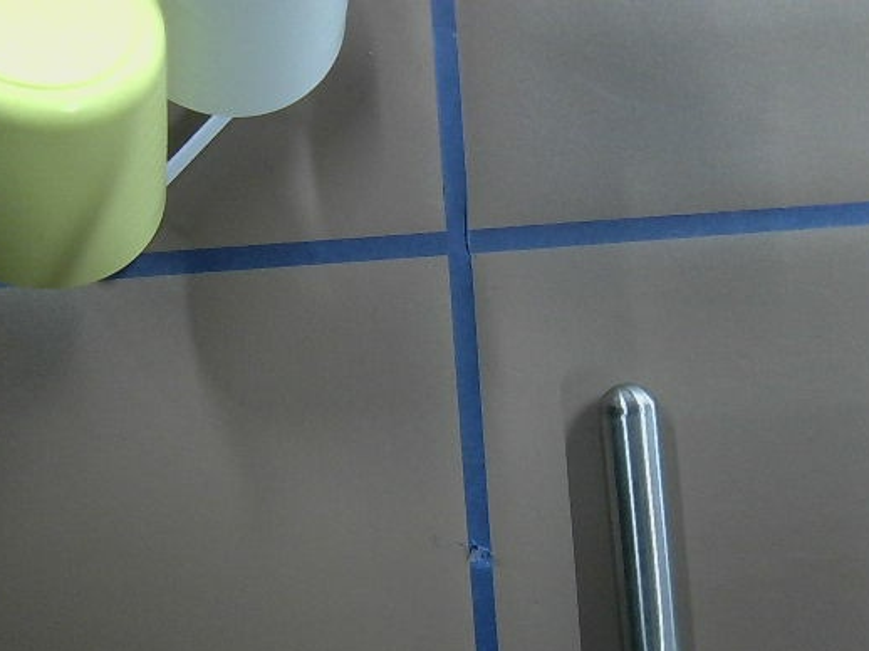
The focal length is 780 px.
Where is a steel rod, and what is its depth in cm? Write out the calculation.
Pixel: (648, 604)
Edge pixels: (624, 597), (673, 593)
Span in pixels = sqrt((673 - 624)**2 + (597 - 593)**2) = 49 px
Actual span ~ 2.0 cm
Distance = focal length * actual span / span in pixels = 780 * 2.0 / 49 = 31.8 cm
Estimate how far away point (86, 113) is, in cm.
17.3
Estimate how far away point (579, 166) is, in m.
0.325
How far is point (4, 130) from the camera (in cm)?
17.0
